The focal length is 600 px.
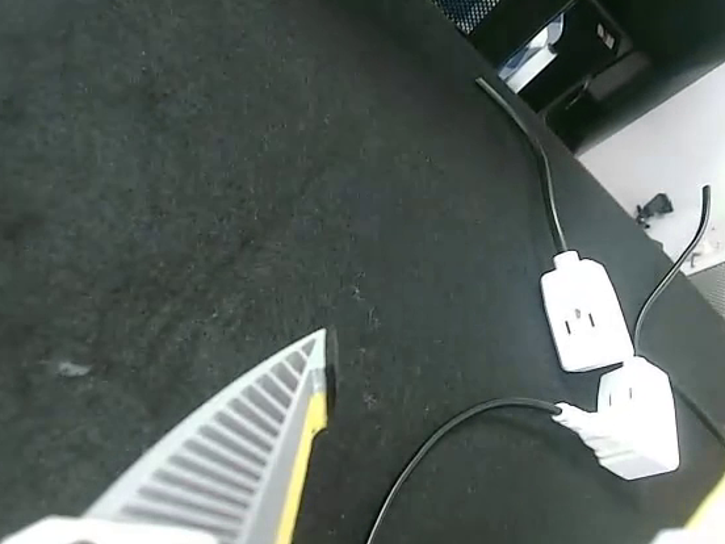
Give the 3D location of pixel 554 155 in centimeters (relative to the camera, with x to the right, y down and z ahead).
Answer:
(11.4, -6.9, 35.1)

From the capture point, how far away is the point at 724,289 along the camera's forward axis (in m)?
1.07

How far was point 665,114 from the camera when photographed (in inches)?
53.46

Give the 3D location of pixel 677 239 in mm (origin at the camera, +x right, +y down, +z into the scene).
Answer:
(671, -69, 1273)

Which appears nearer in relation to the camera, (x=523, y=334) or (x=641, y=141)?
(x=523, y=334)

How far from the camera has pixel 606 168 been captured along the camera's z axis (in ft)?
5.07

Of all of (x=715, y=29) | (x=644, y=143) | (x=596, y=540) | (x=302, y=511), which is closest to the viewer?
(x=302, y=511)

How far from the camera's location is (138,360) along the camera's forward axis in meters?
0.18

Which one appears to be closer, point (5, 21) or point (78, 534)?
point (78, 534)

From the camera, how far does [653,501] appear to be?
28.8 centimetres

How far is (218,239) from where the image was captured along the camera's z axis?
208 mm

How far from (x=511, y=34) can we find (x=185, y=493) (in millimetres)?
448

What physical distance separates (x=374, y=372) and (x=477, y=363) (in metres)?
0.05

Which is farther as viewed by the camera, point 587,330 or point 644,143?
point 644,143

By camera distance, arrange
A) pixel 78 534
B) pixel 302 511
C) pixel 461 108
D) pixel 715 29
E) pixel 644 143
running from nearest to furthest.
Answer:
pixel 78 534 < pixel 302 511 < pixel 461 108 < pixel 715 29 < pixel 644 143

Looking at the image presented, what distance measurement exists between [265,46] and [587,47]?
130.8 cm

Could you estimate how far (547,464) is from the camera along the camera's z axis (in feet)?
0.84

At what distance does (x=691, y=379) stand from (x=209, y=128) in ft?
0.98

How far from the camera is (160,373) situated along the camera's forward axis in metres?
0.18

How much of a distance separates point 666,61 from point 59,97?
1371 mm

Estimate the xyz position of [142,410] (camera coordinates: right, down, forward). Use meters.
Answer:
(-0.063, 0.040, 0.173)

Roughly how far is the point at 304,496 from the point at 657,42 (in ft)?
4.49

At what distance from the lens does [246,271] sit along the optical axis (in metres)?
0.21
